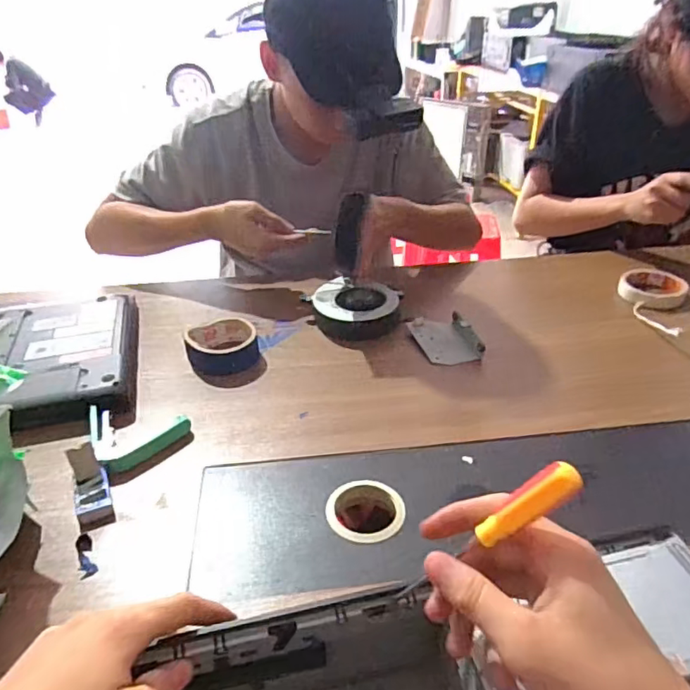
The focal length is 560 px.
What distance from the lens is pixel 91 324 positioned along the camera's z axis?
0.73 m

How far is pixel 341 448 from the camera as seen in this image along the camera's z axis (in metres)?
0.59

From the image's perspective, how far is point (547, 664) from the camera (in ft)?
0.77

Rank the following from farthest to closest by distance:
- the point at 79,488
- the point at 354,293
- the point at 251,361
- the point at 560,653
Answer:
1. the point at 354,293
2. the point at 251,361
3. the point at 79,488
4. the point at 560,653

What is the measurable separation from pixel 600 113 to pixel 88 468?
3.620 ft

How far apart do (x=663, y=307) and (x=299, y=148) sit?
62.5cm

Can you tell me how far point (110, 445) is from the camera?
55.3 cm

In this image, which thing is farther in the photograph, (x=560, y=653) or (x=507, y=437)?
(x=507, y=437)

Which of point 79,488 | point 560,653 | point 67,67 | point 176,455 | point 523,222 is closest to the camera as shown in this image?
point 560,653

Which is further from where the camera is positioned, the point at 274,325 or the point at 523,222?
the point at 523,222

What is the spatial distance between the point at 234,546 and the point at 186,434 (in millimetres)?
151

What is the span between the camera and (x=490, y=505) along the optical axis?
0.948 feet

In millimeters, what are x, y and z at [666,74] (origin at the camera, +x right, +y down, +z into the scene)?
(557, -469, 969)

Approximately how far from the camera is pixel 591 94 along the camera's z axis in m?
1.10

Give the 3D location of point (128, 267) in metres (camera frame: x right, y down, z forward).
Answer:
(-0.414, -0.147, 1.069)

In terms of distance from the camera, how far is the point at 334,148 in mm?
961

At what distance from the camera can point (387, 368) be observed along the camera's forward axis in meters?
0.68

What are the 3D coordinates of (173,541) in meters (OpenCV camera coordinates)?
(-0.146, 0.167, 0.477)

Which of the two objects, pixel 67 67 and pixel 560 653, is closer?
pixel 560 653

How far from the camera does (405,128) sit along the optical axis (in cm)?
93.7

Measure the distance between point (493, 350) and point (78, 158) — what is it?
2.443ft

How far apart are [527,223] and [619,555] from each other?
2.884ft

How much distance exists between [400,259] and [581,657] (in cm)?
78.8
